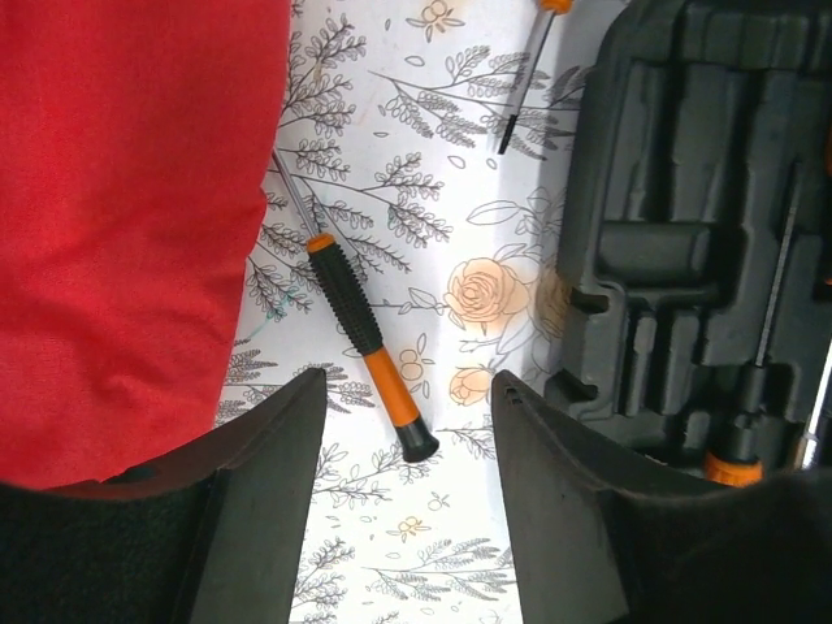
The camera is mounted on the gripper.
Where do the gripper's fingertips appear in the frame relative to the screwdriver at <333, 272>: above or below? Below.
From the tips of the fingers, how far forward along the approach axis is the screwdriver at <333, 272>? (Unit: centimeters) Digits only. 4.5
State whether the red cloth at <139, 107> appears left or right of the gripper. left
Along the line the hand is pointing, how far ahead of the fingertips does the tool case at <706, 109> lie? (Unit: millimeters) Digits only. 80
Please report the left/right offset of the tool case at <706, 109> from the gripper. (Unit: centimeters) 10.1 right
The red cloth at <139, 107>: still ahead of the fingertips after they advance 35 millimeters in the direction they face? Yes.
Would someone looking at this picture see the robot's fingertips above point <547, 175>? No.
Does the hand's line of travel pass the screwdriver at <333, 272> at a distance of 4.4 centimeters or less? Yes.
